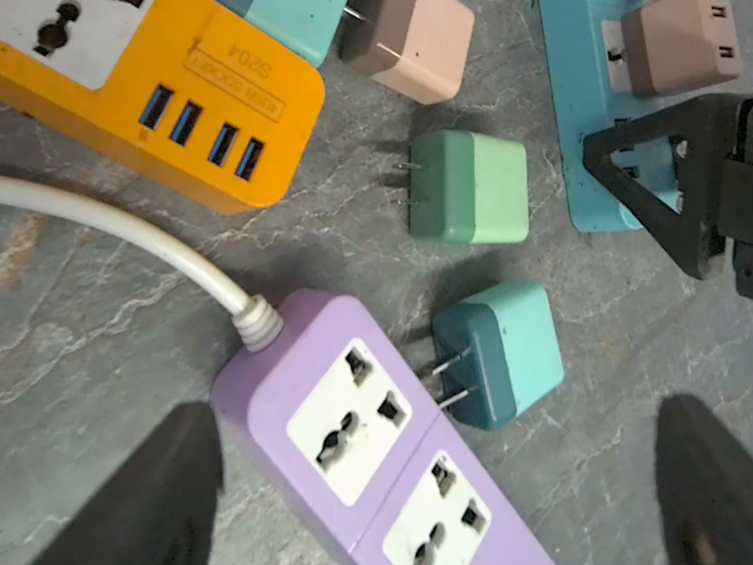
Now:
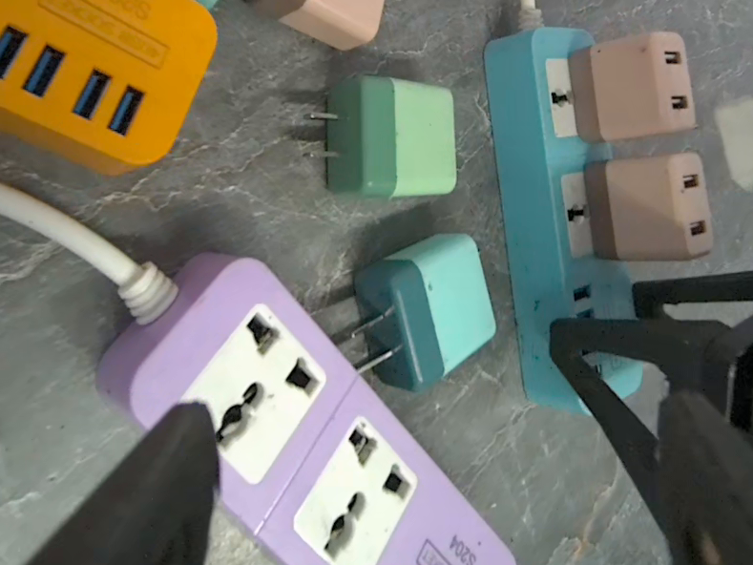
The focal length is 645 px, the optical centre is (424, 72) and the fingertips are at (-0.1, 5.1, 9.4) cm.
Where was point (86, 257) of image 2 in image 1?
[205, 287]
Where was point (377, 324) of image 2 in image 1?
[454, 363]
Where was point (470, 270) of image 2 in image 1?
[540, 316]
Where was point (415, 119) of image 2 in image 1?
[492, 172]
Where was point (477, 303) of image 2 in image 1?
[547, 349]
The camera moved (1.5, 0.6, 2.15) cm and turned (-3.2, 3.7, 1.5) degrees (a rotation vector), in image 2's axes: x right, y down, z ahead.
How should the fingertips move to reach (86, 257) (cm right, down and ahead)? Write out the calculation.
Match in image 1: (205, 287)
Lens distortion: small
With the camera's turn undone = (205, 287) rotated by (3.2, -3.7, -1.5) degrees = (167, 258)
Shift in x = 167 - 86 = 81 px
Pixels from centre = 167 - 424 = -257 px
Depth = (focal length × move right - pixels from centre × move ahead) / shift = (645 × 1.5 - (-257) × 2.15) / 81 = (967.5 - (-552.55)) / 81 = 1520.05 / 81 = 18.8 cm
Right of the camera ≈ -9.9 cm
Down from the camera ≈ 5.1 cm
Offset = (right, down, depth) - fingertips = (-9.9, 5.1, 18.8) - (-0.1, 5.1, 9.4) = (-9.8, 0.0, 9.4) cm
If I closed now, would that point be between the fingertips? no
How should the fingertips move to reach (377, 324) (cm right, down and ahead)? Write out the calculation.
Match in image 1: (454, 363)
Lens distortion: small
With the camera's turn undone = (454, 363) rotated by (3.2, -3.7, -1.5) degrees = (419, 320)
Shift in x = 419 - 377 = 42 px
Pixels from centre = 419 - 424 = -5 px
Depth = (focal length × move right - pixels from centre × move ahead) / shift = (645 × 1.5 - (-5) × 2.15) / 42 = (967.5 - (-10.75)) / 42 = 978.25 / 42 = 23.3 cm
Right of the camera ≈ -1.7 cm
Down from the camera ≈ 8.5 cm
Offset = (right, down, depth) - fingertips = (-1.7, 8.5, 23.3) - (-0.1, 5.1, 9.4) = (-1.6, 3.4, 13.9) cm
If I closed now, would that point be between the fingertips? no
